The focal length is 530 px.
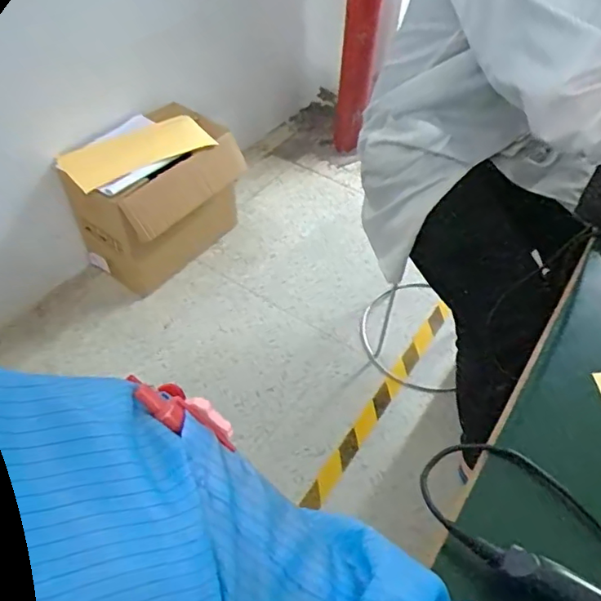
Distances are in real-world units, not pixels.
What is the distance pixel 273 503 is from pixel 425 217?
0.797 metres

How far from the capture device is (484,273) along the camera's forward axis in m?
0.994

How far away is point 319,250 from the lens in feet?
5.532

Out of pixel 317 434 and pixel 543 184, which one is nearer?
pixel 543 184

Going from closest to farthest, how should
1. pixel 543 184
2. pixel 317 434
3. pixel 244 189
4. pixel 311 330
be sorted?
pixel 543 184, pixel 317 434, pixel 311 330, pixel 244 189

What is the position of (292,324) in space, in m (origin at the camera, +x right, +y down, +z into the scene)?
(-0.022, 0.067, 1.478)

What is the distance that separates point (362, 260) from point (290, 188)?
44.3 cm

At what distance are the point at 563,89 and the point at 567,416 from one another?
0.420 meters

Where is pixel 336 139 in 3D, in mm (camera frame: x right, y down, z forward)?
(144, -638, 2090)

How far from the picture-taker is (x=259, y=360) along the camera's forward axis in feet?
4.573

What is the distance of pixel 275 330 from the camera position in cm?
146.3

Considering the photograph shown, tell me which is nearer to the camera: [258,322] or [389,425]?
[389,425]

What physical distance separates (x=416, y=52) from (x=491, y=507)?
0.743 m

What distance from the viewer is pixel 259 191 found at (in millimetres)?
1872

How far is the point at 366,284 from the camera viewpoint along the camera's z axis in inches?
61.84

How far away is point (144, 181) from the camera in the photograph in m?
1.307

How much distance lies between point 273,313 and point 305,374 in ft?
0.726

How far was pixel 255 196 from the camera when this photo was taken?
1.851m

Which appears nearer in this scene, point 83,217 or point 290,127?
point 83,217

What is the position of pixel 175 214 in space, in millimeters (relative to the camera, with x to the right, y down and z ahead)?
(-331, -229, 1402)

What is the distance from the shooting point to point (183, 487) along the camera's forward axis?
0.709 ft

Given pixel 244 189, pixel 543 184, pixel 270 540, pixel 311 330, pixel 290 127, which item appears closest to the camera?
pixel 270 540

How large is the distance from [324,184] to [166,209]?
690 mm
